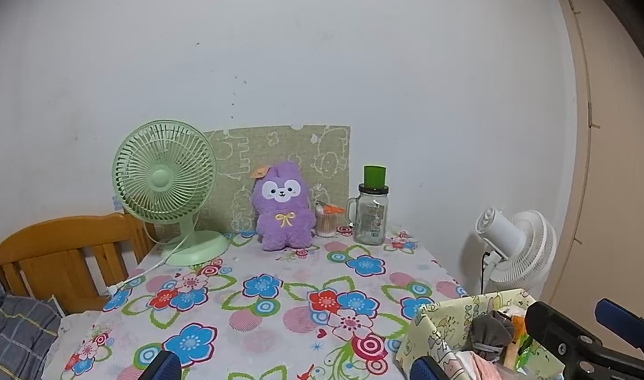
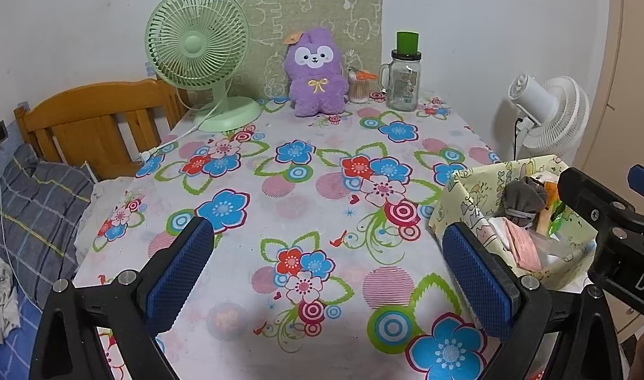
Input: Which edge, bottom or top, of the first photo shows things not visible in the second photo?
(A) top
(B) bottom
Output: (A)
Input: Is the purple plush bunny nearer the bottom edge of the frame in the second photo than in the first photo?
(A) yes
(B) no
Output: (B)
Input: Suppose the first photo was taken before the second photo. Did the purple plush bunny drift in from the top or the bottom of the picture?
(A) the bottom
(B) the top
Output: (A)
